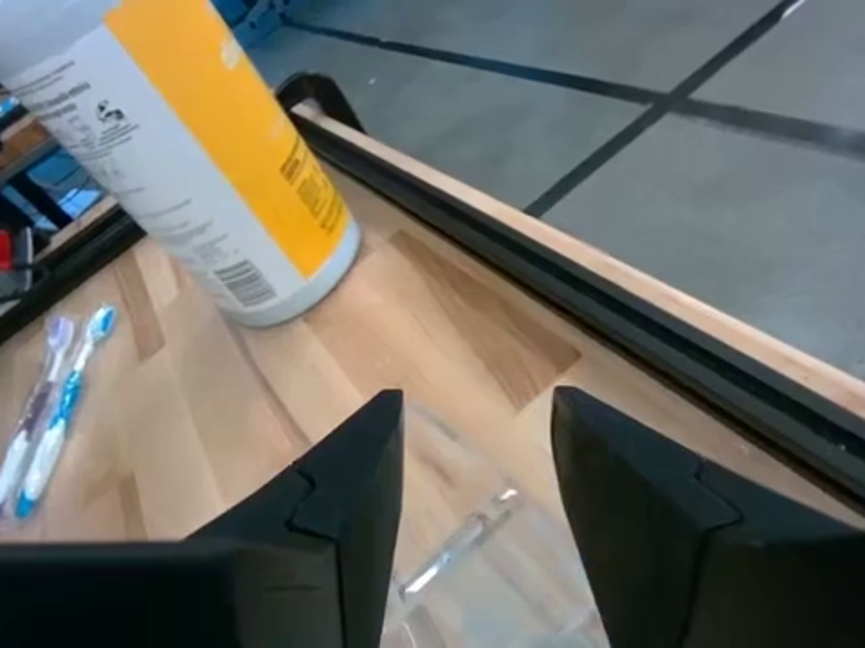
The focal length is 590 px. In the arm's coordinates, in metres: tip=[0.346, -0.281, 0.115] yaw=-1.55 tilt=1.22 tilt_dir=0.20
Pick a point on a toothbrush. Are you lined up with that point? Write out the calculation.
Toothbrush: at (98, 332)
Where the gripper would land if lowered straight down: (631, 634)
Error right in the image ≈ -0.351 m
Error up in the image ≈ 0.265 m
Image right, in the arm's axes = (cos(yaw), sin(yaw)) = (cos(-1.55), sin(-1.55)) = (0.021, -1.000)
Image up, in the arm's axes = (-sin(yaw), cos(yaw)) = (1.000, 0.021)
Move = error right × image right + error up × image up = -0.351 × (0.021, -1.000) + 0.265 × (1.000, 0.021) = (0.258, 0.357) m
Target = tip + move = (0.346, -0.281) + (0.258, 0.357) = (0.604, 0.076) m
Length of the move = √(0.258² + 0.357²) = 0.440 m
Lined up (within 0.02 m)? 0.440 ≥ 0.02, so no
